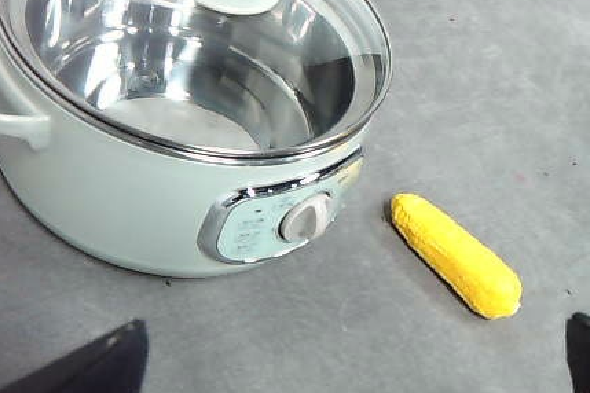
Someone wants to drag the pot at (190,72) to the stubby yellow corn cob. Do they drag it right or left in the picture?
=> right
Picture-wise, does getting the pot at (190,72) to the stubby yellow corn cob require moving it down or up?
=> down
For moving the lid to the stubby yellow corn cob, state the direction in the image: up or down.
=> down
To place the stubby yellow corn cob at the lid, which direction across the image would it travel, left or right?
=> left
